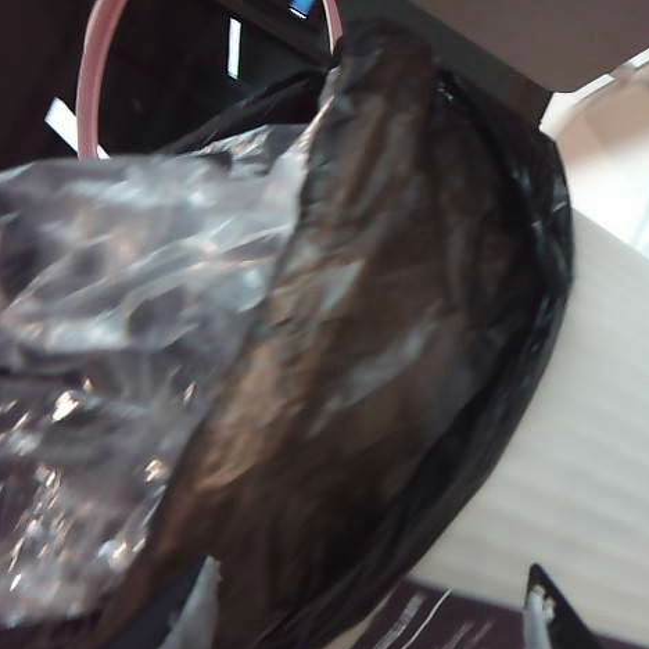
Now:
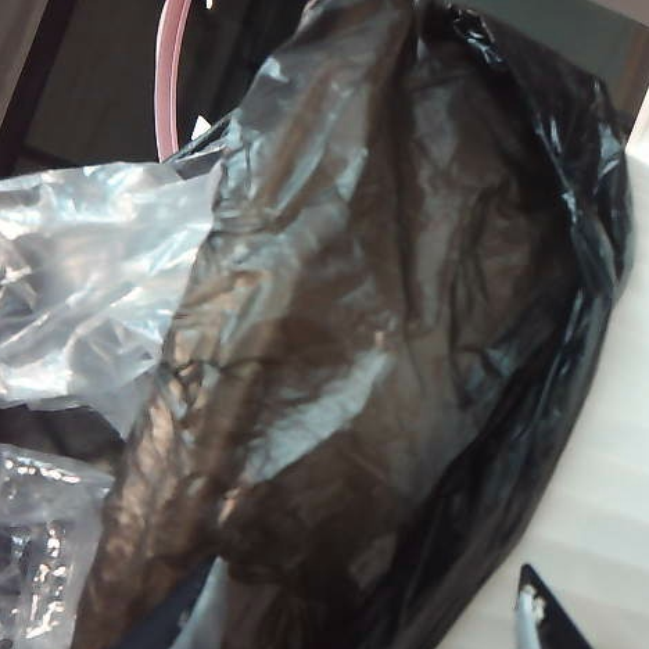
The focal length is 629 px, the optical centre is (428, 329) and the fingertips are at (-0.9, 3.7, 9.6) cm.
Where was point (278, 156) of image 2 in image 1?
[356, 171]
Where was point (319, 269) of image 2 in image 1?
[390, 258]
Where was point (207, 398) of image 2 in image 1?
[306, 346]
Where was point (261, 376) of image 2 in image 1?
[344, 333]
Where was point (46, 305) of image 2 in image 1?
[101, 270]
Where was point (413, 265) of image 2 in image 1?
[444, 261]
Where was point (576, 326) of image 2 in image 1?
[542, 319]
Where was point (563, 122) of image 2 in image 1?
[531, 170]
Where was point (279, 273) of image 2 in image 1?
[364, 258]
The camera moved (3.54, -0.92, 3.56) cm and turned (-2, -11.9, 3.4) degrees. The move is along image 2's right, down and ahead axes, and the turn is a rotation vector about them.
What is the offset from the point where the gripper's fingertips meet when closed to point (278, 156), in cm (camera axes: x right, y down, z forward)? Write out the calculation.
Match in image 1: (356, 171)
Lens distortion: small
With the camera's turn undone = (356, 171) rotated by (2, 11.9, -3.4) degrees = (477, 149)
Parallax in x = 477 - 278 = 199 px
Pixels from centre = 477 - 428 = 49 px
Depth = (focal length * move right - pixels from centre * move ahead) / parallax = (629 * 3.54 - 49 * 3.56) / 199 = (2226.66 - 174.44) / 199 = 2052.22 / 199 = 10.3 cm
Right of the camera = (x - centre x) * depth / focal length = (278 - 428) * 10.3 / 629 = -2.5 cm
Down from the camera = (y - centre y) * depth / focal length = (156 - 329) * 10.3 / 629 = -2.8 cm
Offset = (right, down, depth) - fingertips = (-2.5, -2.8, 10.3) - (-0.9, 3.7, 9.6) = (-1.6, -6.5, 0.7) cm
If I closed now, would that point be between the fingertips? no
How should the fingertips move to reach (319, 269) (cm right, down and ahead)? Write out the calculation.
Match in image 1: (390, 258)
Lens distortion: small
With the camera's turn undone = (390, 258) rotated by (2, 11.9, -3.4) degrees = (517, 233)
Parallax in x = 517 - 319 = 198 px
Pixels from centre = 517 - 428 = 89 px
Depth = (focal length * move right - pixels from centre * move ahead) / parallax = (629 * 3.54 - 89 * 3.56) / 198 = (2226.66 - 316.84) / 198 = 1909.82 / 198 = 9.6 cm
Right of the camera = (x - centre x) * depth / focal length = (319 - 428) * 9.6 / 629 = -1.7 cm
Down from the camera = (y - centre y) * depth / focal length = (269 - 329) * 9.6 / 629 = -0.9 cm
Offset = (right, down, depth) - fingertips = (-1.7, -0.9, 9.6) - (-0.9, 3.7, 9.6) = (-0.8, -4.6, 0.0) cm
If I closed now, would that point be between the fingertips? no
